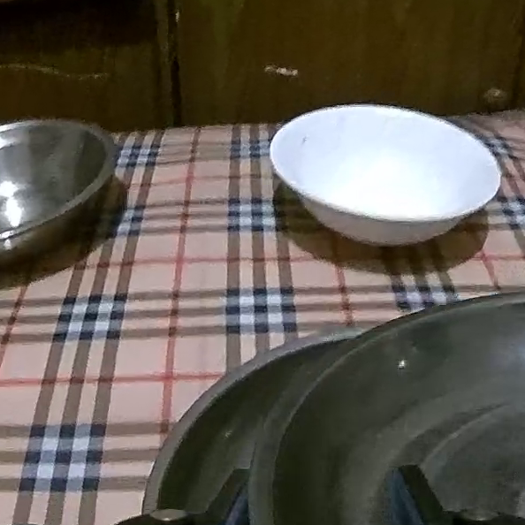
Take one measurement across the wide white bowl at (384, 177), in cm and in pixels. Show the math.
Physical span ≈ 14.9 cm
Opposite edges: (270, 153), (493, 197)
Apparent span = √((493 − 270)² + (197 − 153)²) = 227 px
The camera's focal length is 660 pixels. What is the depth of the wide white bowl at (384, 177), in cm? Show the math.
Distance from the camera = focal length × physical span ÷ apparent span = 660 × 14.9 ÷ 227 = 43.3 cm
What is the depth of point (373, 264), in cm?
43.0
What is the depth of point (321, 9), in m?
0.64
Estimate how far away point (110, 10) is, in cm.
62.0
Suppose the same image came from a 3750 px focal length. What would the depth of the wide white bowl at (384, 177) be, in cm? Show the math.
Distance from the camera = focal length × physical span ÷ apparent span = 3750 × 14.9 ÷ 227 = 246.1 cm
